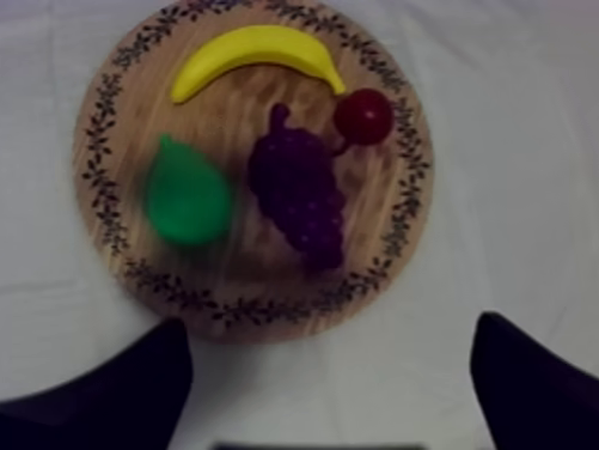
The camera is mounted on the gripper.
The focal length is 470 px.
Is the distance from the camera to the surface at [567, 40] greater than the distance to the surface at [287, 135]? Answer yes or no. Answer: yes
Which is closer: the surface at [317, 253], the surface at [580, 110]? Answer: surface at [317, 253]
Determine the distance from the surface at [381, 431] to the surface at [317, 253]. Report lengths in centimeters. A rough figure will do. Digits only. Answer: 17
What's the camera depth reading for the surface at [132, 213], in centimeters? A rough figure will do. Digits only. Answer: 34
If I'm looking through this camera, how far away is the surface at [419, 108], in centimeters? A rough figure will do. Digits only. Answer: 40
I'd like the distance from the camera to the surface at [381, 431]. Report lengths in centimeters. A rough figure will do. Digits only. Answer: 37
